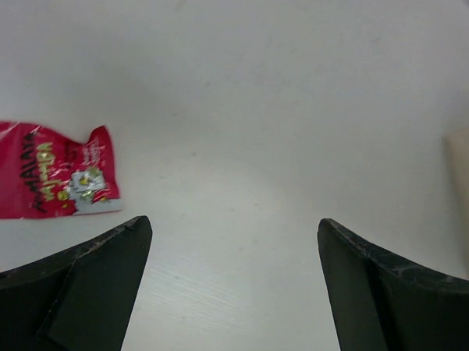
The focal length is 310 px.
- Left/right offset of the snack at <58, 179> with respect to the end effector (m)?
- Roughly 0.165 m left for the snack at <58, 179>.
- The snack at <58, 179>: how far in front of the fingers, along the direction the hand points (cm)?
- 10.1 cm along the approach axis.
